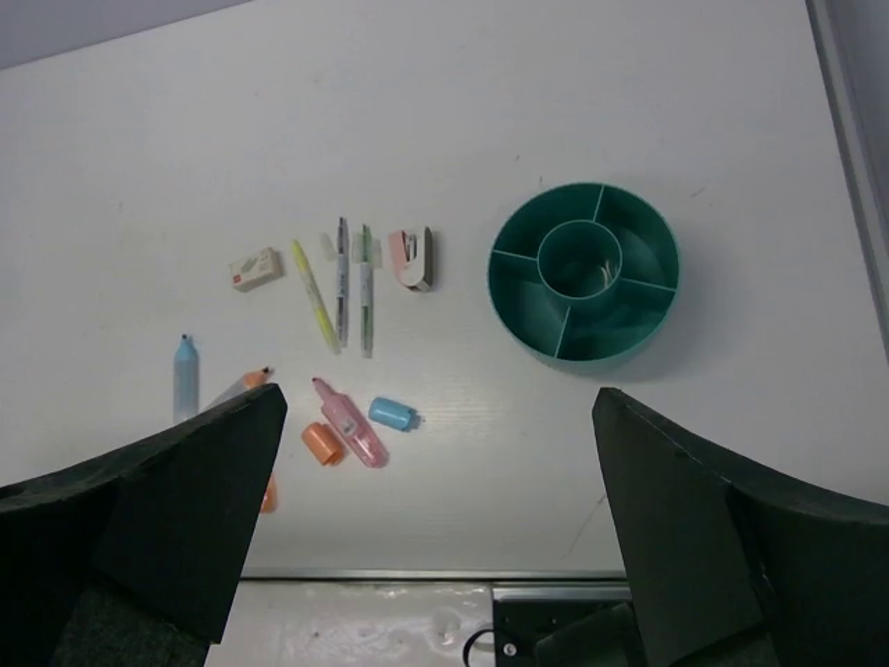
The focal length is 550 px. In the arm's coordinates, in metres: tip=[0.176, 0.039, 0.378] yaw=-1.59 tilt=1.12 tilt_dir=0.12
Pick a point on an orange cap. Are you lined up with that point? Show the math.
Orange cap: at (320, 438)
Spot straight below the gripper: (562, 441)
Gap right in the picture ~ -0.234 m
Gap up in the picture ~ 0.003 m
Picture right, in the arm's axes = (cos(yaw), sin(yaw)) = (cos(-1.59), sin(-1.59)) = (-0.019, -1.000)
Picture up, in the arm's axes = (-sin(yaw), cos(yaw)) = (1.000, -0.019)
Move = gap right * picture right + gap up * picture up = -0.234 * (-0.019, -1.000) + 0.003 * (1.000, -0.019) = (0.007, 0.234) m
New position = tip + move = (0.176, 0.039) + (0.007, 0.234) = (0.183, 0.273) m
Length of the move = sqrt(0.007**2 + 0.234**2) = 0.234 m
Lined up (within 0.02 m)? 0.234 >= 0.02, so no
